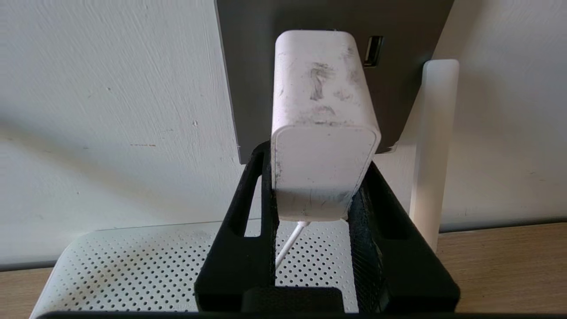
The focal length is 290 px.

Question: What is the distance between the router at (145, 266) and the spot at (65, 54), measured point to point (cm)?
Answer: 14.3

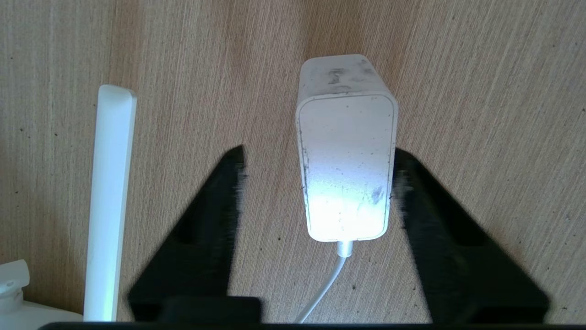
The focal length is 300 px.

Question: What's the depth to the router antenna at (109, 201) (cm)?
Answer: 14.8

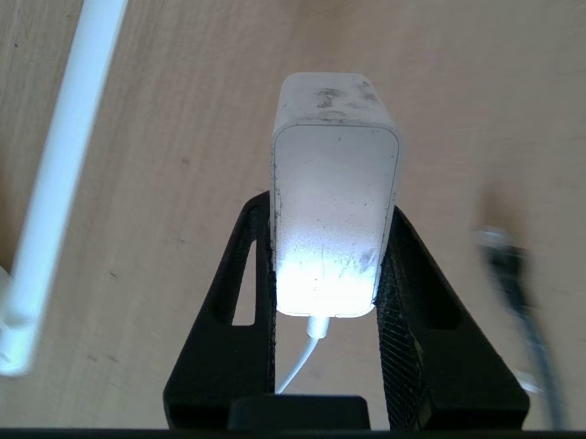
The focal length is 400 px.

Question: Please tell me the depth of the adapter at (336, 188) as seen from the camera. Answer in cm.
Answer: 9.0

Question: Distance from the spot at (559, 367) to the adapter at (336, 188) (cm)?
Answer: 18.3

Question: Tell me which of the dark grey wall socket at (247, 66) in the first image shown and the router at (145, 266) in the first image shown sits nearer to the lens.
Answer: dark grey wall socket

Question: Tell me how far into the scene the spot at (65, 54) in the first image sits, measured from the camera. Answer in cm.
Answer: 12.3

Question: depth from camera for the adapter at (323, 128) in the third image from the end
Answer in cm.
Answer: 8.0

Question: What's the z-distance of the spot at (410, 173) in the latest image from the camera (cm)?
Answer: 18.6

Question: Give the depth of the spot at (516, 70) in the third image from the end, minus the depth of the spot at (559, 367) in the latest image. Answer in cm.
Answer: -4.9

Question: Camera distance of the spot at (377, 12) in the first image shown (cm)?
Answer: 11.0

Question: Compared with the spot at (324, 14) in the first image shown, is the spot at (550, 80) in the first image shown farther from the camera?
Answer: Yes.

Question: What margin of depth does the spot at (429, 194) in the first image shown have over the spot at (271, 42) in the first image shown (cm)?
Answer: 2.6

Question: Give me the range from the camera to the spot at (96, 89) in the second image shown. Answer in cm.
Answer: 15.1

